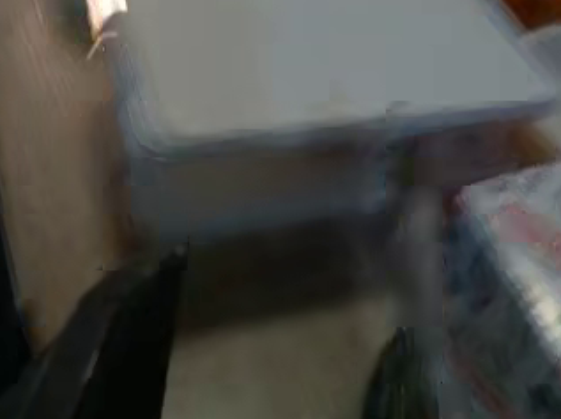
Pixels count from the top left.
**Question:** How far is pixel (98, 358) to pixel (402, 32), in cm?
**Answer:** 30.5 centimetres

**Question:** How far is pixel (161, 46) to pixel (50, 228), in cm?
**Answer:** 11.8 centimetres

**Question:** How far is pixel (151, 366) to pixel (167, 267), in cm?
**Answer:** 1.3 centimetres

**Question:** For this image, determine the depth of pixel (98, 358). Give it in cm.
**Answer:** 8.0 centimetres

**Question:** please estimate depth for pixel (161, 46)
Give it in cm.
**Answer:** 32.0 centimetres

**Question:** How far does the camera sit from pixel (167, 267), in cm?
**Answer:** 10.1 centimetres

